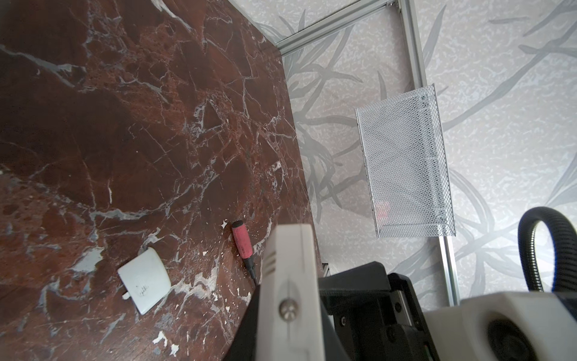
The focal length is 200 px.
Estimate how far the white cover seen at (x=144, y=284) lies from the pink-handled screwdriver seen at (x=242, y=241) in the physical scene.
About 0.139 meters, straight-line.
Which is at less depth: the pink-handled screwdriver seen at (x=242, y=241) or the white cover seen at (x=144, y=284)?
The white cover sits closer.
